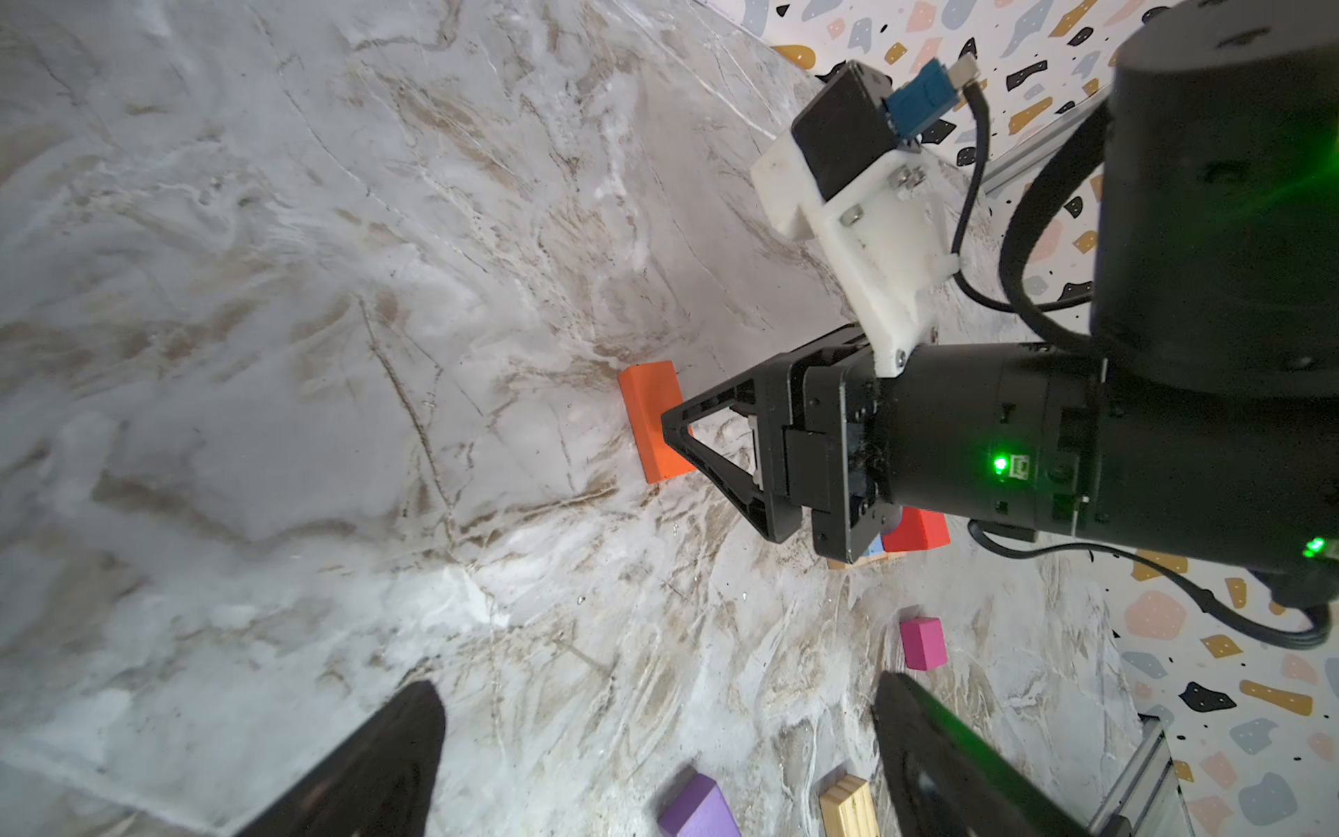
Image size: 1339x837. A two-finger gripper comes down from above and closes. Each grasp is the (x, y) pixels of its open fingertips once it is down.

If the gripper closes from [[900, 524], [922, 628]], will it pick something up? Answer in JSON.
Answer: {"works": false, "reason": "finger_hits_object"}

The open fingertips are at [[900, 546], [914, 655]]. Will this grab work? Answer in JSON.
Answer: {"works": false, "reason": "finger_hits_object"}

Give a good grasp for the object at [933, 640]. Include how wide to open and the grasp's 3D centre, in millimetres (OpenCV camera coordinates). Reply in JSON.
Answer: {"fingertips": [[906, 598], [929, 684]], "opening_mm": 59, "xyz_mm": [191, 142, 356]}

